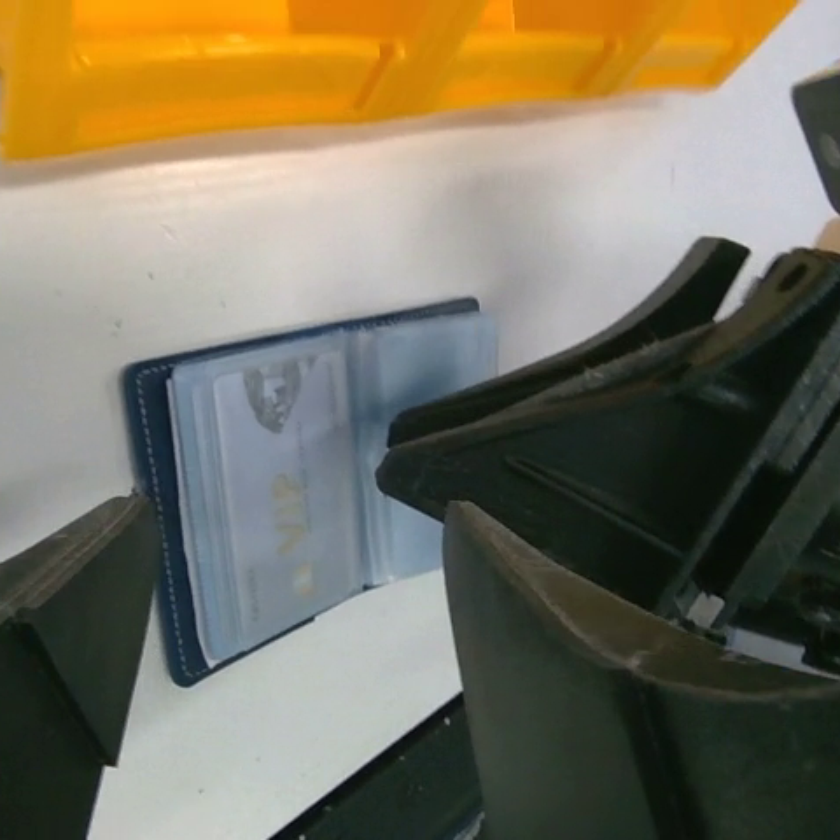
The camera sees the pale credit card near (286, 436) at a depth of 249 mm.
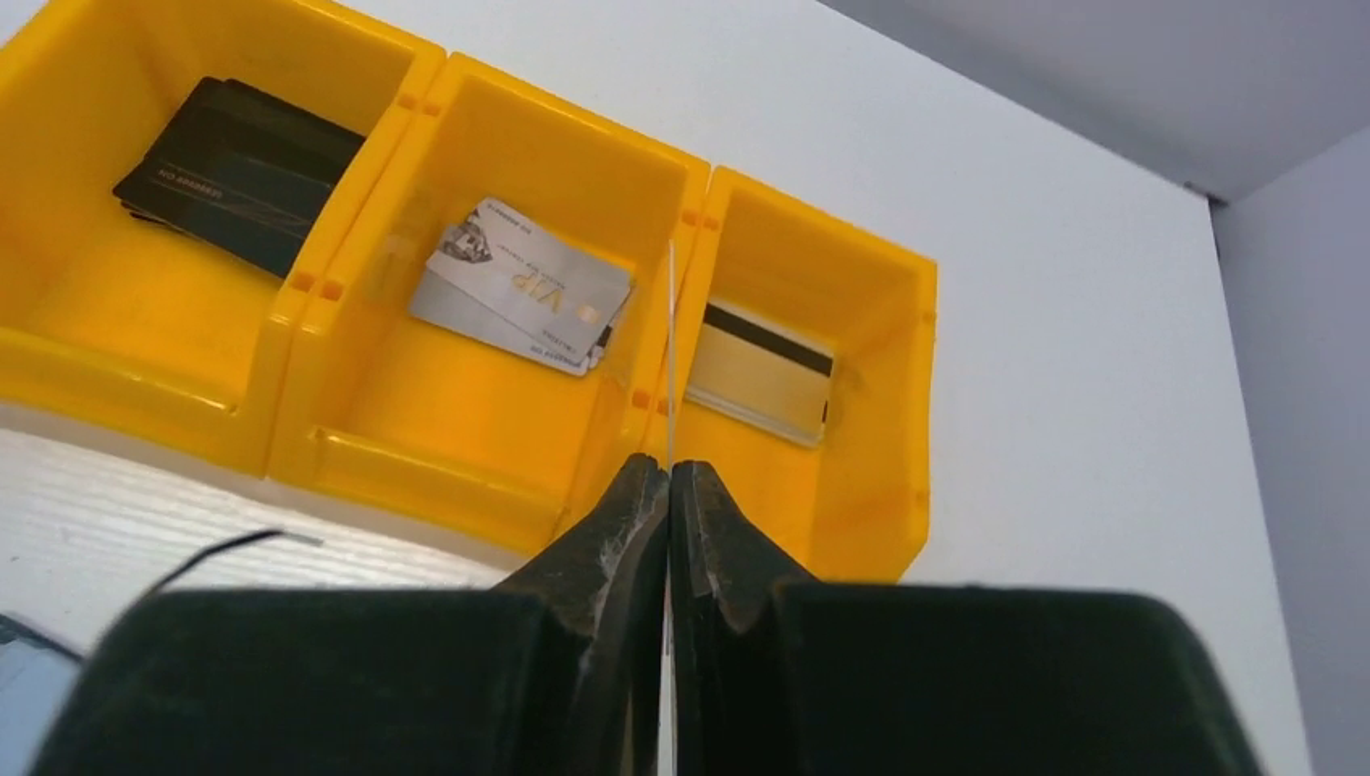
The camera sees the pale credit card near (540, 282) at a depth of 334 mm.
